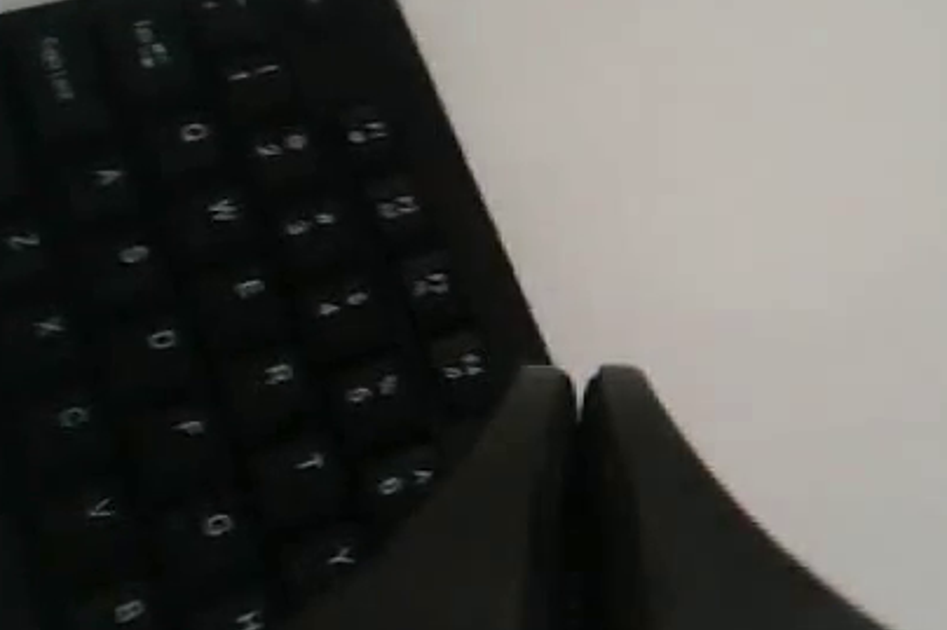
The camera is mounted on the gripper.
What's the lateral misalignment of the keyboard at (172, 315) relative to the jaws?
(a) 7.9 cm right
(b) 7.9 cm left
(b) 7.9 cm left
How far forward of the tool tip is the keyboard, along the tool axis?
(a) 6.0 cm
(b) 11.1 cm
(b) 11.1 cm
